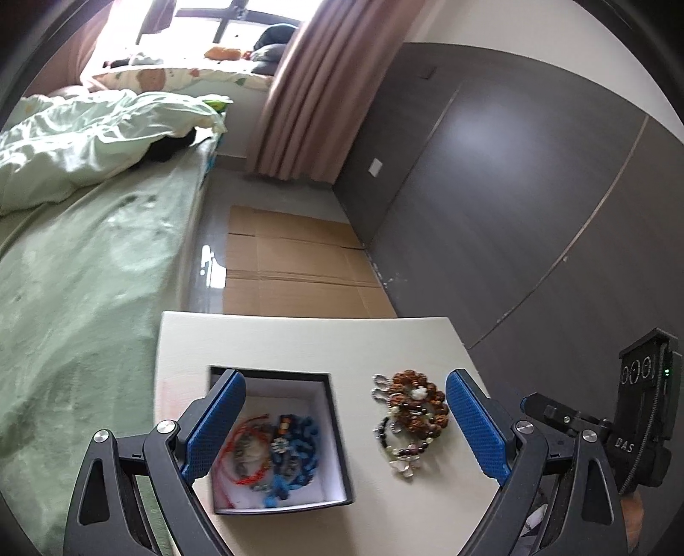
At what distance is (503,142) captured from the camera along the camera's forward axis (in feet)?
2.04

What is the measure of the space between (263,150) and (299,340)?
141.4 cm

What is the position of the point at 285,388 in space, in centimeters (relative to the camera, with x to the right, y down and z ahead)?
(-5.1, 8.1, 22.0)

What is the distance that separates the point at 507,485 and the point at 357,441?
0.723 ft

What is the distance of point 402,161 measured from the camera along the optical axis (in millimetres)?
1073

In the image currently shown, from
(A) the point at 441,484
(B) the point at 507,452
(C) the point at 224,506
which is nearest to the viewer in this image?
(B) the point at 507,452

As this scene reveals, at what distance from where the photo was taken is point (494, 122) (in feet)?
2.09

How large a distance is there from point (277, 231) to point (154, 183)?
79.3cm

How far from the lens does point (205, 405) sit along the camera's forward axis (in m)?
0.08

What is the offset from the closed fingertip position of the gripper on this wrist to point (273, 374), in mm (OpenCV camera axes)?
(-57, 28, 72)

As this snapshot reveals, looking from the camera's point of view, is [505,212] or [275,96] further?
[275,96]

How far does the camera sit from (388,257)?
1.16 m

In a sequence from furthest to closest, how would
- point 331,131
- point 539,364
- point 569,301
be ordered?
point 331,131
point 539,364
point 569,301

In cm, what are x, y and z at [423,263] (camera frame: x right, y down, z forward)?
(30.4, -12.8, 96.8)

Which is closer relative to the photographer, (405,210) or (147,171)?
(147,171)

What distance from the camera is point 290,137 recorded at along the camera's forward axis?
4.186 ft

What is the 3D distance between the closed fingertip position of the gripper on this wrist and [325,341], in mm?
185

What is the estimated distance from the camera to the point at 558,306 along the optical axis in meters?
0.50

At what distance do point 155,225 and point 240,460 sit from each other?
36.3cm

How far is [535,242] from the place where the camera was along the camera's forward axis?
566 millimetres

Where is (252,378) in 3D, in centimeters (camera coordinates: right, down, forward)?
(-7.5, 6.6, 19.8)

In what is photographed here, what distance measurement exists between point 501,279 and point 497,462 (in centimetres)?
74.3

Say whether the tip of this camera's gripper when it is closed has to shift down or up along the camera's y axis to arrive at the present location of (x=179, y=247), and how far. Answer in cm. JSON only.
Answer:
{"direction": "up", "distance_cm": 11.6}

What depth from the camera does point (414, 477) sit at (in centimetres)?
22.9

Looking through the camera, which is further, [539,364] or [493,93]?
[493,93]

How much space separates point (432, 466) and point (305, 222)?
49.43 inches

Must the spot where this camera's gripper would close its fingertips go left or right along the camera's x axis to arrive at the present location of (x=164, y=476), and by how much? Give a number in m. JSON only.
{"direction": "left", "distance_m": 0.047}
